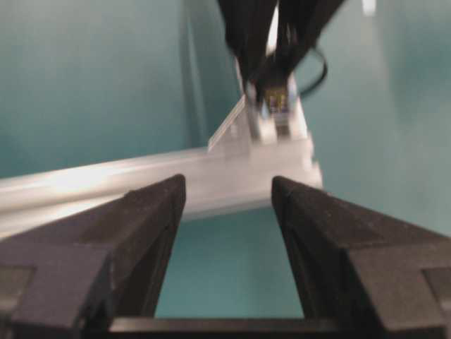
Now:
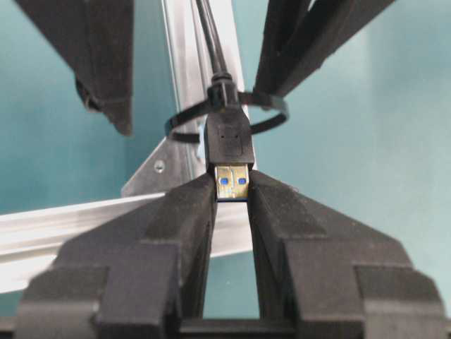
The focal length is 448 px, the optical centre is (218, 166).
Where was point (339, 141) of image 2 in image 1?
[366, 118]
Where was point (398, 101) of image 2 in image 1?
[409, 88]
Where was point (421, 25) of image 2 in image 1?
[420, 33]
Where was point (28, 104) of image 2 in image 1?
[134, 100]
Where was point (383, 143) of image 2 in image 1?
[401, 119]
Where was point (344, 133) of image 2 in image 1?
[370, 112]
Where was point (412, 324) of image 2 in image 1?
on the gripper
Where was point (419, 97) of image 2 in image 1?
[426, 85]
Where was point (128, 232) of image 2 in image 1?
on the gripper
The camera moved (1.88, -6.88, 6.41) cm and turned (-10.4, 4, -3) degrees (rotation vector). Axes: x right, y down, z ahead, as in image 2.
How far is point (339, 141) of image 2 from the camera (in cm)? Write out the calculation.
In image 1: (366, 118)
Lens distortion: small
Corrected for the turn = (366, 118) rotated by (10.4, -4, 3) degrees = (341, 42)
Disparity in y = 42 - 141 = -99 px
Pixels from centre = 42 - 166 = -124 px
Depth = (focal length * move down - pixels from centre * move ahead) / disparity = (448 * (-6.88) - (-124) * 6.41) / (-99) = (-3082.24 - (-794.84)) / (-99) = -2287.4 / (-99) = 23.1 cm
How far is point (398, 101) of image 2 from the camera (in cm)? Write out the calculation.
In image 1: (409, 88)
Lens distortion: small
Corrected for the turn = (409, 88) rotated by (10.4, -4, 3) degrees = (387, 14)
Disparity in y = 14 - 101 = -87 px
Pixels from centre = 14 - 166 = -152 px
Depth = (focal length * move down - pixels from centre * move ahead) / disparity = (448 * (-6.88) - (-152) * 6.41) / (-87) = (-3082.24 - (-974.32)) / (-87) = -2107.92 / (-87) = 24.2 cm
